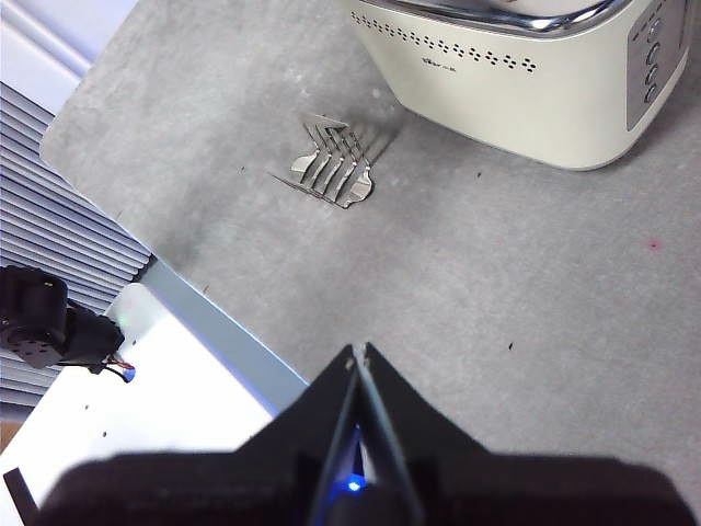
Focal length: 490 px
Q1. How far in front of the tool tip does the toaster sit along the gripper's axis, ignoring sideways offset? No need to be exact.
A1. 23 centimetres

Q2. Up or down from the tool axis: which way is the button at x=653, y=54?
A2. up

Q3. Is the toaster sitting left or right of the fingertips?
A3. right

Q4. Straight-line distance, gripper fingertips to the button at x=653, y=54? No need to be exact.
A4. 32 centimetres

